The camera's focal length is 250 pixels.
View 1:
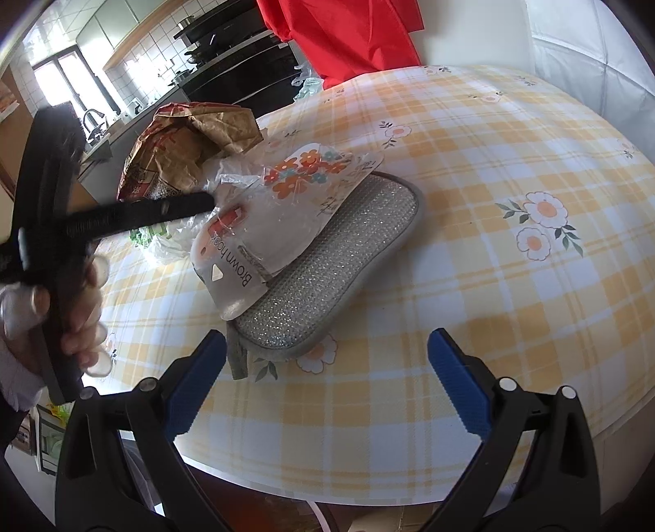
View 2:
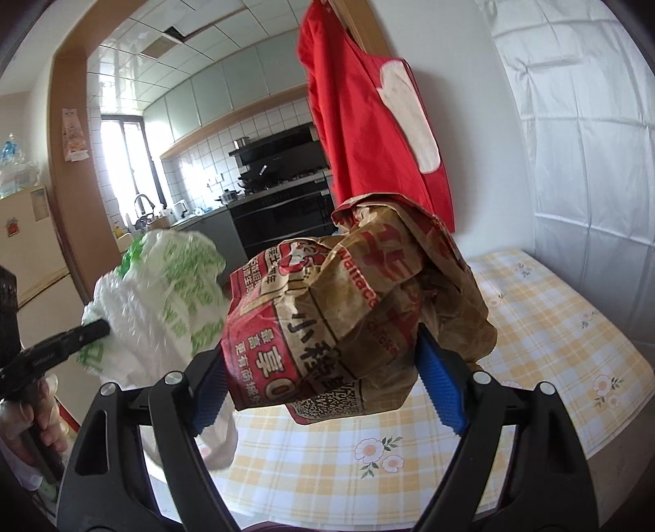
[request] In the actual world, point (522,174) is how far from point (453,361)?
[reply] 73.4 cm
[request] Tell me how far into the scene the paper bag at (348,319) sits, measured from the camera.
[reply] 8.5 cm
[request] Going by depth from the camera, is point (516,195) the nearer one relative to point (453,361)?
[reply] no
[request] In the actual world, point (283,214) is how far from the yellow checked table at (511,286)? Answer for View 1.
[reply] 15.9 cm
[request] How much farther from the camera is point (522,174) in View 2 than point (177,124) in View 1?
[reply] 32.5 cm
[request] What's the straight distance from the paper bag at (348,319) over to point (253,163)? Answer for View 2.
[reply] 259.2 cm
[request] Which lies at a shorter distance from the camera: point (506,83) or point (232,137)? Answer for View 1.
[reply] point (232,137)
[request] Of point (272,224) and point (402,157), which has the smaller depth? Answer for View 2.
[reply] point (402,157)
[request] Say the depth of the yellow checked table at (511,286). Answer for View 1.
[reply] 11.7 cm
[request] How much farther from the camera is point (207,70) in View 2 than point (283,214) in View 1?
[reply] 160.2 cm
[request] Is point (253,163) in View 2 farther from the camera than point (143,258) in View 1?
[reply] yes
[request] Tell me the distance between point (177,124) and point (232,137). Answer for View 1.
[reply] 6.7 cm
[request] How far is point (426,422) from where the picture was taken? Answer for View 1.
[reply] 9.7 cm
